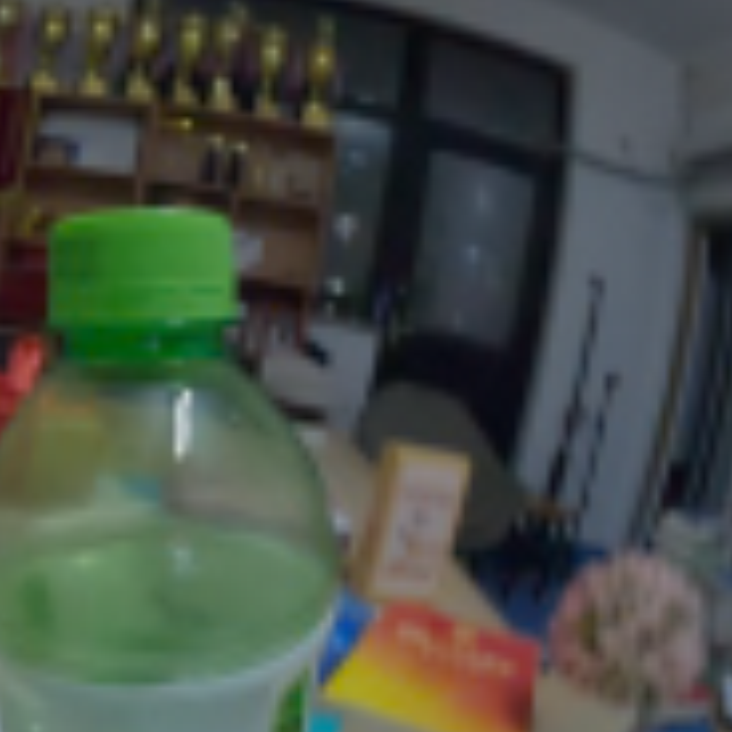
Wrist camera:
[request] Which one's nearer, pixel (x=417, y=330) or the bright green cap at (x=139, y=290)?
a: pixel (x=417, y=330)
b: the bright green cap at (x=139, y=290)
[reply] b
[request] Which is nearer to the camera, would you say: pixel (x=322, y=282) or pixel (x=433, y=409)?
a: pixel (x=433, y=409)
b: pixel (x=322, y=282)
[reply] a
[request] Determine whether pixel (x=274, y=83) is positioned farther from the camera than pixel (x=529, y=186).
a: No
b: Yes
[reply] a
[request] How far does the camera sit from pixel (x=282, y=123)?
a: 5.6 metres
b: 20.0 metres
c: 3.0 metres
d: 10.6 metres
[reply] c
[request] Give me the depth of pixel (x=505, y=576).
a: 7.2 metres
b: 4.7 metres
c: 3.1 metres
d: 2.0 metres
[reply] c
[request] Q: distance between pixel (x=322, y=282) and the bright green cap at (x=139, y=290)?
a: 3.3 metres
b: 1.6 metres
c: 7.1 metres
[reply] a
